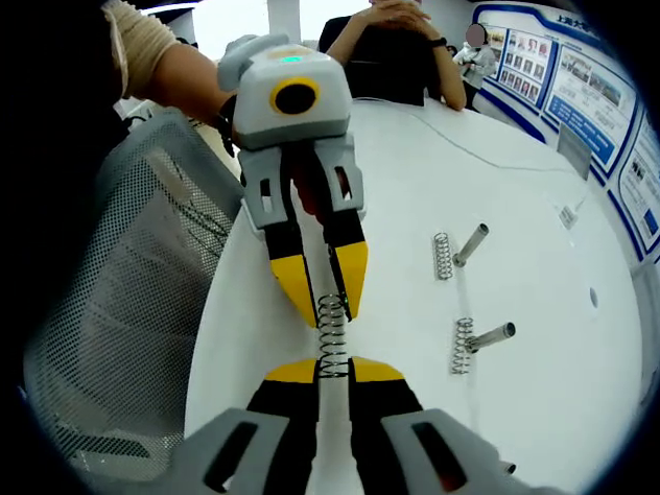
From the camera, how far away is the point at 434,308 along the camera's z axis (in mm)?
182

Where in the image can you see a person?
(390, 50)

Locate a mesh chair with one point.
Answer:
(113, 310)

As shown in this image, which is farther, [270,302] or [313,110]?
[270,302]

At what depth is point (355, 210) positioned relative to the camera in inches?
5.42

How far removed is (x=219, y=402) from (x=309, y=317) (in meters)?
0.121

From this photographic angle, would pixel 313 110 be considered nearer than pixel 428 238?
Yes

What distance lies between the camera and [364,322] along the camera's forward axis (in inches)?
7.02

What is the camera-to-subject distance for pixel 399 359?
15.8 centimetres

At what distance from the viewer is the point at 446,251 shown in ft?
0.691

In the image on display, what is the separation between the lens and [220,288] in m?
0.199

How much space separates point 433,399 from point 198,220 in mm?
329

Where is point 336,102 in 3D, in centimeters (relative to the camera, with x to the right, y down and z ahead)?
(0.4, -8.7, 11.2)

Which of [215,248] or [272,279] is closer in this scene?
[272,279]

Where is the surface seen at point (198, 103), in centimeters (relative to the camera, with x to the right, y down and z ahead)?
(-15.2, -16.7, 18.1)

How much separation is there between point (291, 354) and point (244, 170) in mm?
145

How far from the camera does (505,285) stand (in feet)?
0.622

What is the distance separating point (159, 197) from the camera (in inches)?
7.46

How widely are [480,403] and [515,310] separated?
11.0 cm
